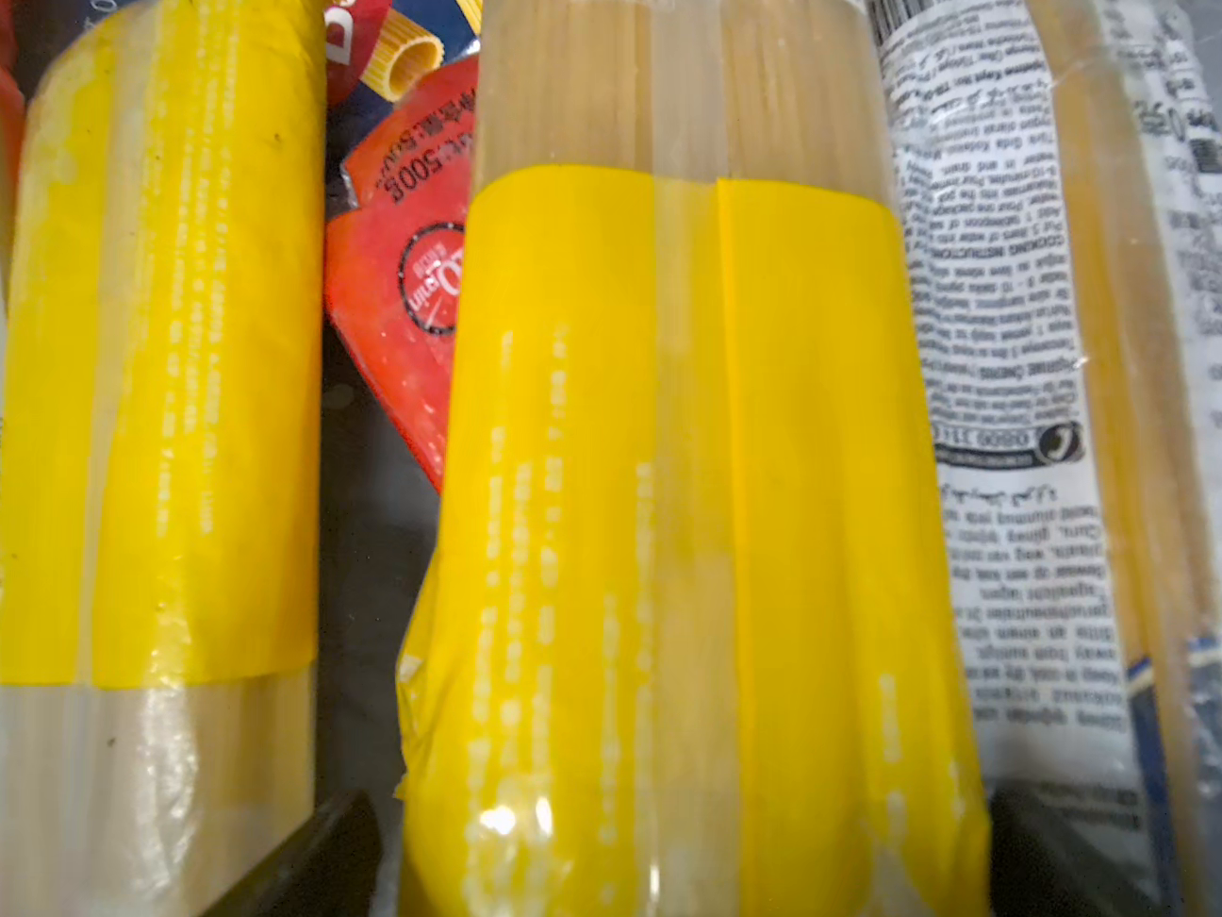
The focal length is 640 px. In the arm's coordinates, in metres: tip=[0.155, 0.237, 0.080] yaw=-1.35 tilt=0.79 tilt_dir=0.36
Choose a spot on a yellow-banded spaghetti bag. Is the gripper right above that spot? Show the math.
Yellow-banded spaghetti bag: at (158, 485)
Going straight down, the gripper lands at: (664, 821)
Offset right in the picture ≈ -0.100 m
Offset up in the picture ≈ 0.053 m
Picture right, in the arm's axes = (cos(yaw), sin(yaw)) = (cos(-1.35), sin(-1.35)) = (0.219, -0.976)
Picture up, in the arm's axes = (-sin(yaw), cos(yaw)) = (0.976, 0.219)
Move = offset right × picture right + offset up × picture up = -0.100 × (0.219, -0.976) + 0.053 × (0.976, 0.219) = (0.030, 0.109) m
Goal = tip + move = (0.155, 0.237) + (0.030, 0.109) = (0.185, 0.346) m
Length of the move = √(0.030² + 0.109²) = 0.113 m
Lined up (within 0.02 m)? 0.113 ≥ 0.02, so no
